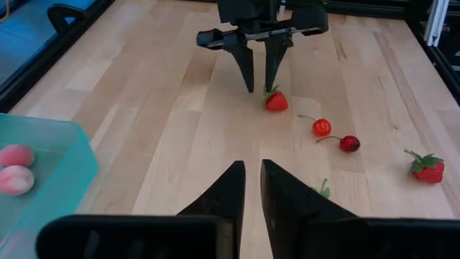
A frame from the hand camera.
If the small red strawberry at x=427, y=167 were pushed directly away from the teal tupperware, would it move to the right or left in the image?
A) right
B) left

A)

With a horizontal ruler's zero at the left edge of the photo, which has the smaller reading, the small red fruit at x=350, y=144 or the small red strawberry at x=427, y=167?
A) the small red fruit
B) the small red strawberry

A)

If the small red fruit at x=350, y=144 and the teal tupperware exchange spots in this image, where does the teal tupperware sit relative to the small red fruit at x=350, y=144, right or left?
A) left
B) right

B)

